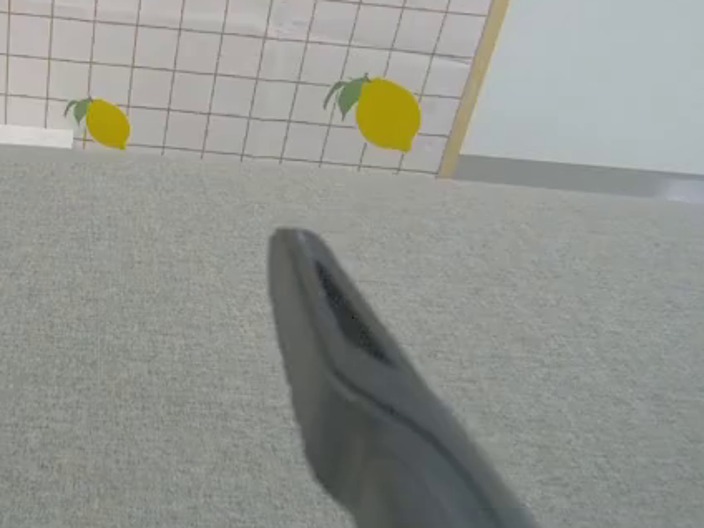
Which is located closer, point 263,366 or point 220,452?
point 220,452

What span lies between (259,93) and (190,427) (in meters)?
0.746

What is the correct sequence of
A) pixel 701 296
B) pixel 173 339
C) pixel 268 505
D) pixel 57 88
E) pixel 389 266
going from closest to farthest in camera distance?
1. pixel 268 505
2. pixel 173 339
3. pixel 389 266
4. pixel 701 296
5. pixel 57 88

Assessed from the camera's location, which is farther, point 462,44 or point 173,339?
point 462,44

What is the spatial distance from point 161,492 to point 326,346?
6.97 inches

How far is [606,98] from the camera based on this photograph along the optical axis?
1.280 metres

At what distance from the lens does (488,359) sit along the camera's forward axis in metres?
0.347

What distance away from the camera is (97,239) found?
0.352 metres

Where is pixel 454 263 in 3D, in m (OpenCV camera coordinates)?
(0.044, -0.001, 0.410)

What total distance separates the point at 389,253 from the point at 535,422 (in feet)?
0.366

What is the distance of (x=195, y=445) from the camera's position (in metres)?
0.265

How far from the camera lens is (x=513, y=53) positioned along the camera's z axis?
1198mm

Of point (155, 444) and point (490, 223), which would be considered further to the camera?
point (490, 223)

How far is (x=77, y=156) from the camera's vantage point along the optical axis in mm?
426

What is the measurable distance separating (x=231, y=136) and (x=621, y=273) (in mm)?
627

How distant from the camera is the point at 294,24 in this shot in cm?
93.3

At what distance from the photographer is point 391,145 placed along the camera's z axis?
1.054 meters

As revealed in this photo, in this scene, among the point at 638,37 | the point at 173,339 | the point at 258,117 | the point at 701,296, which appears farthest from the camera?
the point at 638,37

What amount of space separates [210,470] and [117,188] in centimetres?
19.3

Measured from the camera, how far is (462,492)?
0.076 m

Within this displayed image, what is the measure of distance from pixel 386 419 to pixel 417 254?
1.076 feet

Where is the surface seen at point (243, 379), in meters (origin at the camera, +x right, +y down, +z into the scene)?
(-0.038, 0.041, 0.296)

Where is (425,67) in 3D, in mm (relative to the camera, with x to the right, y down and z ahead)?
(83, -231, 1006)
